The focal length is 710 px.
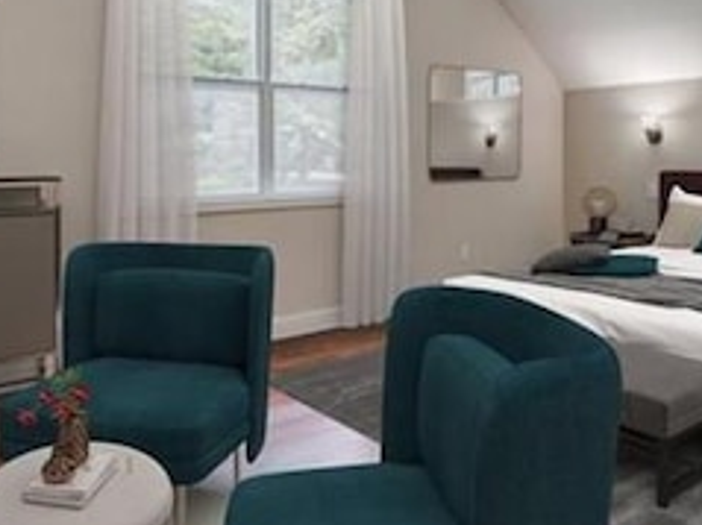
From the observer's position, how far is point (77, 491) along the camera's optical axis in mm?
1511

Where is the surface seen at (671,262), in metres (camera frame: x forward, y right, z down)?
(4.38, 1.94, -0.05)

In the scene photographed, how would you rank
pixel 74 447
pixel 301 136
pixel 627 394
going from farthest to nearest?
pixel 301 136 > pixel 627 394 > pixel 74 447

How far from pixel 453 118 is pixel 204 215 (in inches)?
86.1

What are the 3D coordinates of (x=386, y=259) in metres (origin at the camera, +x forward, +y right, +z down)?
(4.93, 0.23, -0.07)

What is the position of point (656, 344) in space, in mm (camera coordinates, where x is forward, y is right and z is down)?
(3083, 1277, 310)

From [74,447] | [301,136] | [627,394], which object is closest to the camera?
[74,447]

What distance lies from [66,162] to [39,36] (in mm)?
665

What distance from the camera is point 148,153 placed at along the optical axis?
3.78m

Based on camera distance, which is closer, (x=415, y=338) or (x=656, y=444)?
(x=415, y=338)

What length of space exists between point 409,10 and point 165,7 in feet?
6.38

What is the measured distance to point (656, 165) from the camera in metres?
5.74

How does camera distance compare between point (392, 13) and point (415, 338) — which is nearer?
point (415, 338)

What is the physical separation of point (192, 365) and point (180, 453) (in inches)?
20.1

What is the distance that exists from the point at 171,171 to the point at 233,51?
3.13 ft

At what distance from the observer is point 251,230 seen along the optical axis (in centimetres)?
445

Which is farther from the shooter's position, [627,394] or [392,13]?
[392,13]

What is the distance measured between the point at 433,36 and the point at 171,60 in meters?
2.17

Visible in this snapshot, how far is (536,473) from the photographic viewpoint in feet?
3.81

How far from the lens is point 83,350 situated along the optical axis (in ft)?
8.68

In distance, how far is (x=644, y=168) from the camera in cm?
580

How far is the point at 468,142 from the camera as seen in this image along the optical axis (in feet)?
18.0

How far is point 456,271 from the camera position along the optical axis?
5.65 metres
